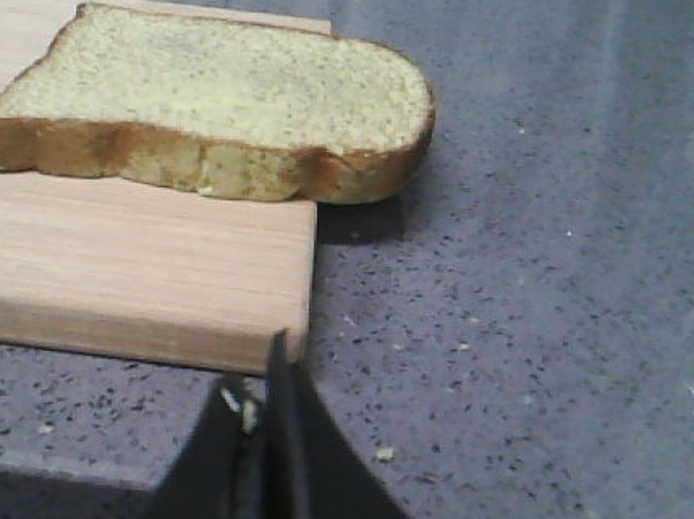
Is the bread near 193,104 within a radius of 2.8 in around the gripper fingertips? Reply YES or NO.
NO
